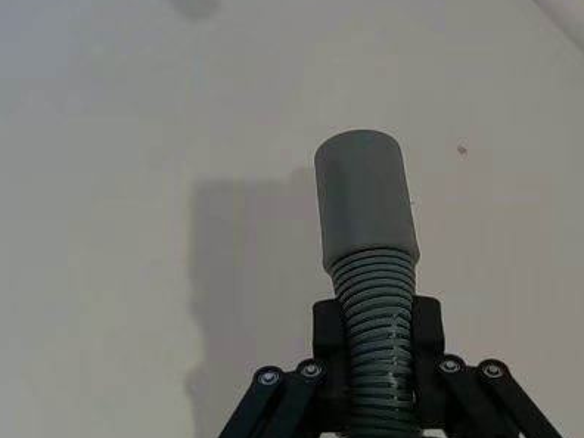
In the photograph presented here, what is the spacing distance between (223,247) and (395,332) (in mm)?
135

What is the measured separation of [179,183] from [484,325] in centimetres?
16.2

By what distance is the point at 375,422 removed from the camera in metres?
0.147

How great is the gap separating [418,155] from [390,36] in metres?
0.083

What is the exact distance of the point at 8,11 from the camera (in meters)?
0.309

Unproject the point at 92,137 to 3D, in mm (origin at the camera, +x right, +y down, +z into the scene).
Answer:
(-94, -38, 288)

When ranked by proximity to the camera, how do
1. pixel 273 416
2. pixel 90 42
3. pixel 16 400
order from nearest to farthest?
pixel 273 416, pixel 16 400, pixel 90 42

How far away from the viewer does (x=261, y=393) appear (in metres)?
0.144

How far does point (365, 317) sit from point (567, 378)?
158mm

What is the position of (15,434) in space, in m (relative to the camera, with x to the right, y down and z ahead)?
(-0.107, 0.084, 0.232)

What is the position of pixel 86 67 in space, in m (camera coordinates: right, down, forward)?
(-0.102, -0.075, 0.303)

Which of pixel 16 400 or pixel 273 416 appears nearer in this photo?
pixel 273 416

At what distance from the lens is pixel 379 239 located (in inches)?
6.77

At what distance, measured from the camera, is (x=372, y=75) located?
0.329 meters

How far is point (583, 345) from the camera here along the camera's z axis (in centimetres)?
27.2

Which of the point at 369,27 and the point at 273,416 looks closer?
the point at 273,416

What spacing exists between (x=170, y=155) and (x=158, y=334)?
89mm

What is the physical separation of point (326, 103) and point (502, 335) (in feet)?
0.499

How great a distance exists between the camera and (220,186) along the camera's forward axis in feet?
0.955

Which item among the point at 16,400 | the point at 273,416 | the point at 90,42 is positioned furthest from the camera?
the point at 90,42

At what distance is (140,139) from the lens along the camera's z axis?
293mm

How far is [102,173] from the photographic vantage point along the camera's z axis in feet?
0.926
